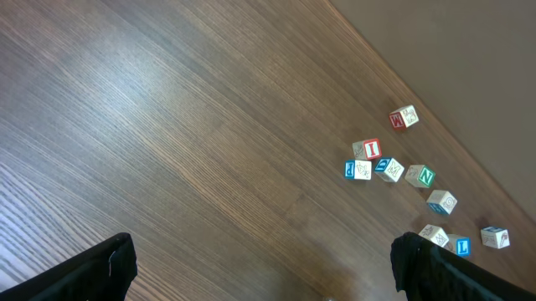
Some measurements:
**Could you tell me how far to the left or right the top cube at (403,117) is from the fingers? Give it in cm. No need to be exact. Tell me briefly.**
23 cm to the right, roughly.

**I want to know how far the top cube at (403,117) is from the camera. Give it in cm. No need to be exact. Tell me briefly.**
Depth: 46 cm.

